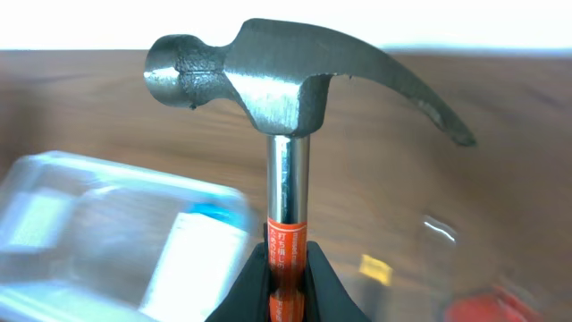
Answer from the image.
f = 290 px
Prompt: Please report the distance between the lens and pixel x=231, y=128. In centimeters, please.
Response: 47.0 centimeters

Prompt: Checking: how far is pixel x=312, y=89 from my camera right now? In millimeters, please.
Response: 67 millimeters

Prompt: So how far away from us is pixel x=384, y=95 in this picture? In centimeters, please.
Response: 43.2 centimeters

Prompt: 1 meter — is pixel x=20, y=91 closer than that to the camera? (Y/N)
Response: Y

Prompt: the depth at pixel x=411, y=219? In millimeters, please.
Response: 363 millimeters

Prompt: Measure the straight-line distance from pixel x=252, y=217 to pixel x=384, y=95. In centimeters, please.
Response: 26.5 centimeters

